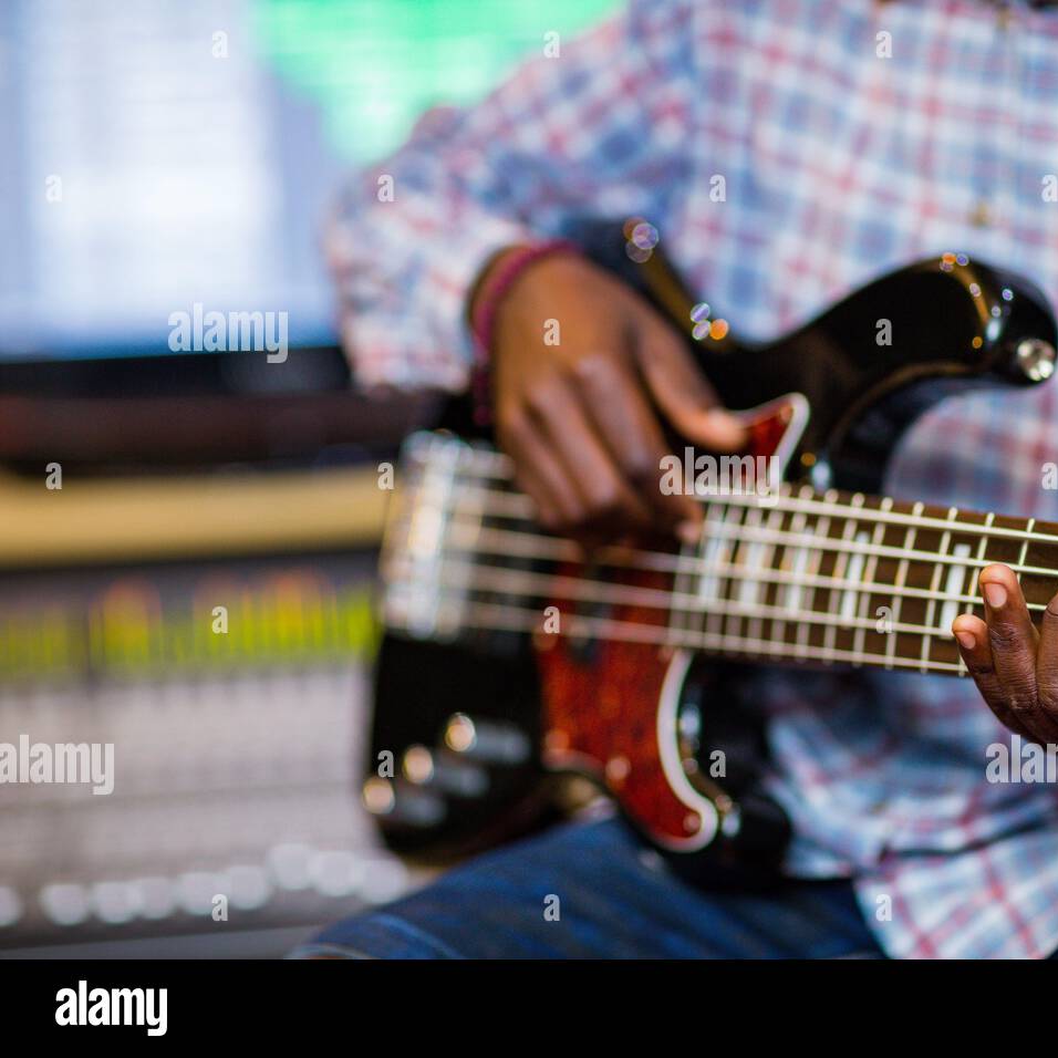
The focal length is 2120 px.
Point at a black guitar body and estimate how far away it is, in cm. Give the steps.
Pixel: (832, 450)
Edges: (417, 848), (976, 267)
Span in the image = √((976 - 417)² + (848 - 267)²) = 806 px
Actual span ≈ 30.2 cm
Depth = focal length × actual span / span in the image = 2120 × 30.2 / 806 = 79.4 cm
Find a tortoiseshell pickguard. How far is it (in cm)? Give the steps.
Pixel: (629, 699)
Edges: (612, 795), (758, 411)
Span in the image = √((758 - 612)² + (795 - 411)²) = 411 px
Actual span ≈ 15.8 cm
Depth = focal length × actual span / span in the image = 2120 × 15.8 / 411 = 81.5 cm
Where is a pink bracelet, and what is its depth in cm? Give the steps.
Pixel: (493, 306)
Edges: (475, 424), (532, 244)
Span in the image = √((532 - 475)² + (424 - 244)²) = 189 px
Actual span ≈ 7.7 cm
Depth = focal length × actual span / span in the image = 2120 × 7.7 / 189 = 86.4 cm
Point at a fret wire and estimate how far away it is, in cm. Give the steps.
Pixel: (818, 570)
Edges: (809, 647), (830, 489)
Span in the image = √((830 - 809)² + (647 - 489)²) = 159 px
Actual span ≈ 5.6 cm
Depth = focal length × actual span / span in the image = 2120 × 5.6 / 159 = 74.7 cm
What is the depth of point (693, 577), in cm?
78.4
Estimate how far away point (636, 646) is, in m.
0.810
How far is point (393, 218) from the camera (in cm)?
92.2
